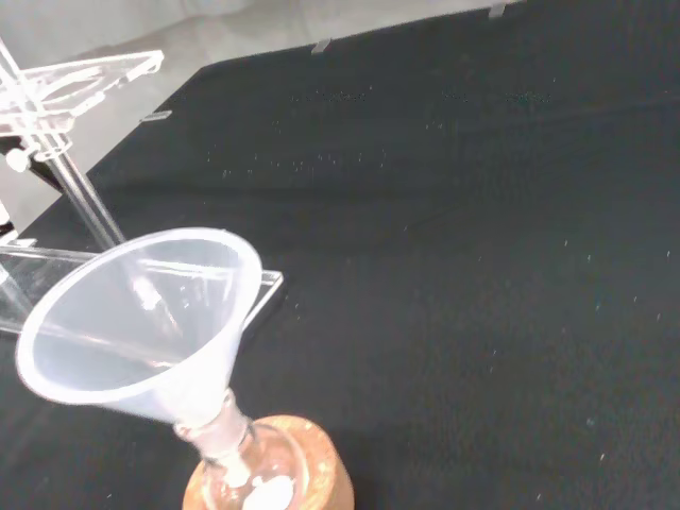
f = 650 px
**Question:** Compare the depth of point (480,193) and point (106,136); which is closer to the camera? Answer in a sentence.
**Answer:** The nearer one is point (480,193).

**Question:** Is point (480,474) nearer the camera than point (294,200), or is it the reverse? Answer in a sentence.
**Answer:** It's point (480,474).

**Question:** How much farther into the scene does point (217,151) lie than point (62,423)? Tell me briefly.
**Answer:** By about 11.1 inches.

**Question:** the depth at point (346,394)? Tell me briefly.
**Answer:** Roughly 15.0 inches from the viewpoint.

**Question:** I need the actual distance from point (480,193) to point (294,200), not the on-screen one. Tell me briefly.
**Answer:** Roughly 6.7 inches.

